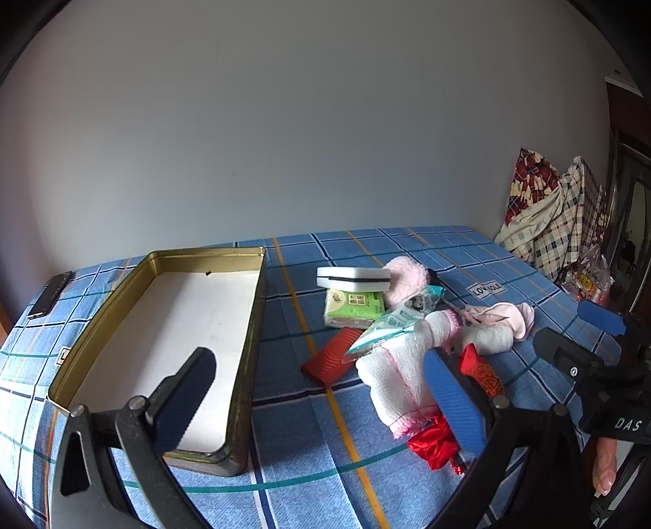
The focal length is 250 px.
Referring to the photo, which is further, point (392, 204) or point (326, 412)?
point (392, 204)

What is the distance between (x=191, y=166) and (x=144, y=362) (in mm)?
350

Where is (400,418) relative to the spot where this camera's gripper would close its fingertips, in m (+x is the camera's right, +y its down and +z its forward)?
(0.057, 0.062, 0.013)

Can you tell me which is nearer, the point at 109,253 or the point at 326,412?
the point at 326,412

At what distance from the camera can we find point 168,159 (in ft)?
1.195

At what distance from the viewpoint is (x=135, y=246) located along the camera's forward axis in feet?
1.371

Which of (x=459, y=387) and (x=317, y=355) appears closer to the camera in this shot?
(x=459, y=387)

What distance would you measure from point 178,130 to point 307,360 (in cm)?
44.0

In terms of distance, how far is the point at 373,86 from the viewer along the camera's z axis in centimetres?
39.1

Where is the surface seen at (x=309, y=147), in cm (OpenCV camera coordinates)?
(-1.6, -25.0, 43.4)

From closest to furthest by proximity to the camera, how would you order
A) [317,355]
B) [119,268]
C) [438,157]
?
[317,355] < [119,268] < [438,157]

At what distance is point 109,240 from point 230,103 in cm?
37.4

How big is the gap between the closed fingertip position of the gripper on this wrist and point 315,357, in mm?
112

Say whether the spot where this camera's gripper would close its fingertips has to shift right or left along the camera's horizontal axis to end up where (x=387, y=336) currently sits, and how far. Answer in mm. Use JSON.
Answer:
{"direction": "right", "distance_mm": 58}

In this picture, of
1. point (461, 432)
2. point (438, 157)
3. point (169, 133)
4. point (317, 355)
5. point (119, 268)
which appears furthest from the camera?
point (438, 157)

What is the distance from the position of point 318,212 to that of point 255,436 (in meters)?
0.435

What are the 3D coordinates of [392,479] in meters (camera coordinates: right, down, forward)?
(0.056, 0.153, 0.136)

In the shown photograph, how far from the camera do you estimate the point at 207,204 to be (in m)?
0.434

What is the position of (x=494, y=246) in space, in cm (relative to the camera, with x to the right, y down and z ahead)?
(45.8, -7.9, 52.4)

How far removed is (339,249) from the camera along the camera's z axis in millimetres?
461

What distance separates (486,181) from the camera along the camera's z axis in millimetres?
593

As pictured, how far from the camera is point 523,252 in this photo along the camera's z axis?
24.45 inches

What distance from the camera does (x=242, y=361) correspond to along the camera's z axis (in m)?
0.179

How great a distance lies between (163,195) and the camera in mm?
394

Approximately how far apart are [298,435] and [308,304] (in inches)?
6.95

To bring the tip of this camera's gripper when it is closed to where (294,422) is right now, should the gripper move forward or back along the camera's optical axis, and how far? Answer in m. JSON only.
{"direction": "forward", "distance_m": 0.053}

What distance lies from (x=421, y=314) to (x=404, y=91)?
488 mm
